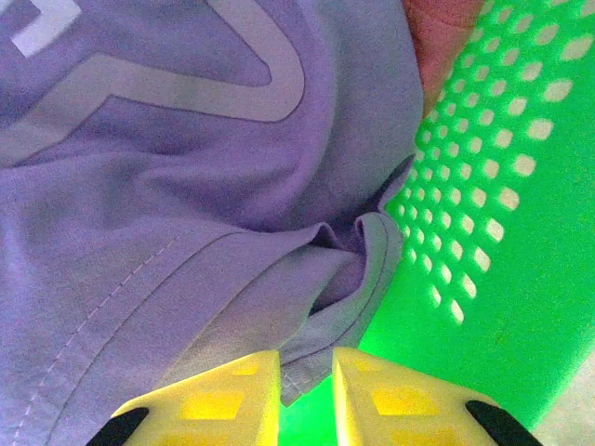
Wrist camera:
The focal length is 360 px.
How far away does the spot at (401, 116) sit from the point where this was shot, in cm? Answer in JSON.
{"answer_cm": 14.6}
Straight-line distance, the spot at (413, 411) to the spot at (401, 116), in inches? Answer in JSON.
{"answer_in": 4.4}
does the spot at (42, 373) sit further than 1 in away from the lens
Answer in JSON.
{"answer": true}
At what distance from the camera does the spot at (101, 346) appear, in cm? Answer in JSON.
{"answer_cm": 9.4}
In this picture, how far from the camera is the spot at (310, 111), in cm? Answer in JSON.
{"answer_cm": 14.4}
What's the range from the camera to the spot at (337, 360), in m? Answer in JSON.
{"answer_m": 0.083}
